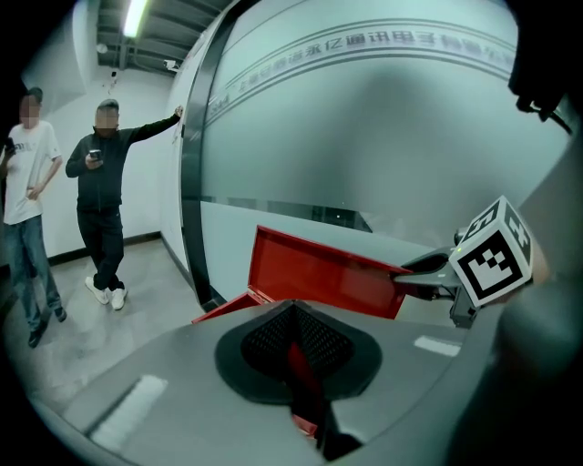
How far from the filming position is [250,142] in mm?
430

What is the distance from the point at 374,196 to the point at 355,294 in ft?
0.662

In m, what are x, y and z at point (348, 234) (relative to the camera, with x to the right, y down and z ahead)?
(0.136, 0.005, 0.304)

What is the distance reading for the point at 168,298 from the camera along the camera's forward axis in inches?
34.46

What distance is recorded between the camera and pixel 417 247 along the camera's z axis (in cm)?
22.4

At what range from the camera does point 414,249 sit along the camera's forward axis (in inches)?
8.96

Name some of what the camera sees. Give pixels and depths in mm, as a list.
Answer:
- black frame post [191, 200]: 707 mm

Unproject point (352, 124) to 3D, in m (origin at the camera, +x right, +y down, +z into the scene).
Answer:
(0.143, -0.245, 0.247)

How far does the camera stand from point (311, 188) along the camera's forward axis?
1.106 ft

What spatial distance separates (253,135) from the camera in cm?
41.4

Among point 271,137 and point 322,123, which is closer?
point 322,123

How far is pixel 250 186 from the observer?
1.514 feet

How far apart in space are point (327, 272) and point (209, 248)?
2.538 feet

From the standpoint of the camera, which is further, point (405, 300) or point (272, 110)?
point (272, 110)

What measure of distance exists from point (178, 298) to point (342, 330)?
1.379 m

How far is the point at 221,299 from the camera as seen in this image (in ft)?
2.694

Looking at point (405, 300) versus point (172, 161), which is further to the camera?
point (172, 161)

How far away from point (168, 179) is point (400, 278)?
66.73 inches
